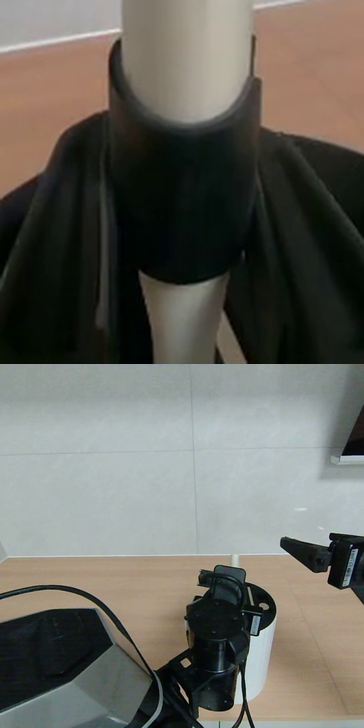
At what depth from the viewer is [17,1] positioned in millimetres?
634

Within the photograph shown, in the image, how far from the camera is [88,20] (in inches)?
26.31

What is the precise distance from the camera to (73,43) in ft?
2.074

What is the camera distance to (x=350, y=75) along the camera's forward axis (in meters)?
0.620

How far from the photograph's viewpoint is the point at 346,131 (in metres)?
0.552

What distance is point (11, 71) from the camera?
23.48 inches

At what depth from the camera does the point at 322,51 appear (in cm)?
64.9
